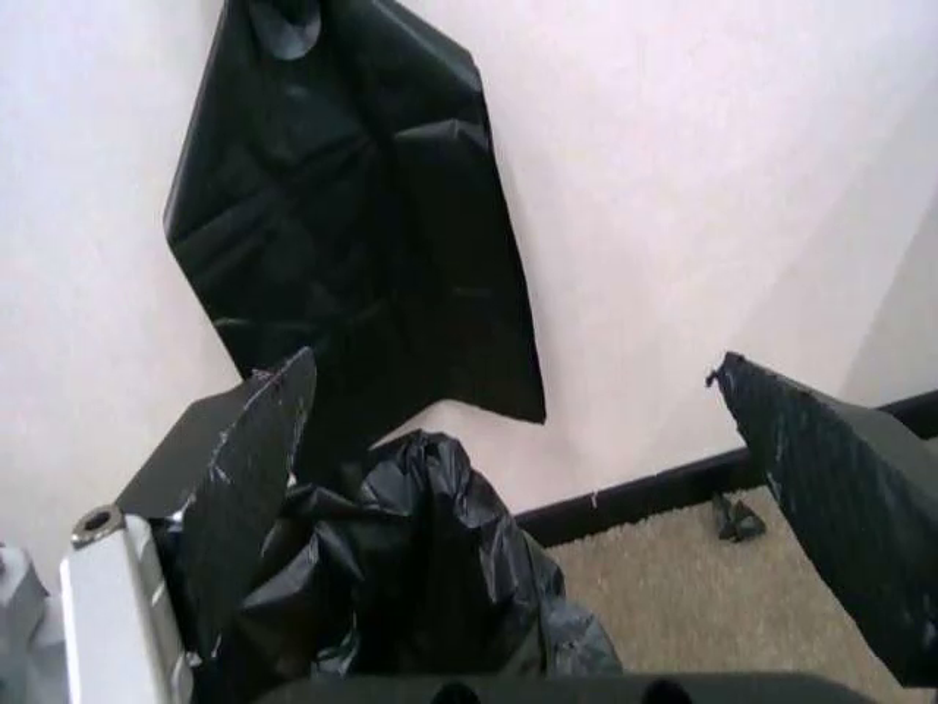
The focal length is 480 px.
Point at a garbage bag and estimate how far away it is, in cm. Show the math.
Location: (340, 226)
Opposite edges: (178, 258), (500, 186)
Apparent size = √((500 − 178)² + (258 − 186)²) = 330 px
Physical size ≈ 27.3 cm
Depth = focal length × physical size / apparent size = 480 × 27.3 / 330 = 39.7 cm
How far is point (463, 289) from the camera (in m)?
0.43
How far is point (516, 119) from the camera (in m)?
0.41
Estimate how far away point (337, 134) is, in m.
0.41
